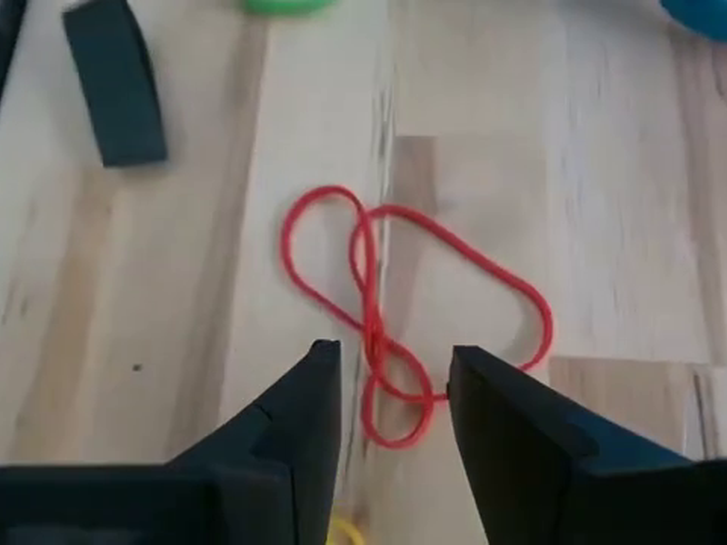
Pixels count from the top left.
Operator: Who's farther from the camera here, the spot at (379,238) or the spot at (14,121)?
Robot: The spot at (14,121).
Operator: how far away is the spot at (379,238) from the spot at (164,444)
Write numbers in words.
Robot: Eight centimetres.
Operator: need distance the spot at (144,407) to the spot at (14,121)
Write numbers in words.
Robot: Eleven centimetres.
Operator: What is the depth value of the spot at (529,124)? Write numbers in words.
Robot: Fourteen centimetres.
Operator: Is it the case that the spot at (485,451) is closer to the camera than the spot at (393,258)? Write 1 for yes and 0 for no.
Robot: 1
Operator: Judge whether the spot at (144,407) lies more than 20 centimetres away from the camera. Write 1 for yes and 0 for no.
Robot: 0
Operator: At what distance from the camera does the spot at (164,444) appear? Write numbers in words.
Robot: Thirteen centimetres.
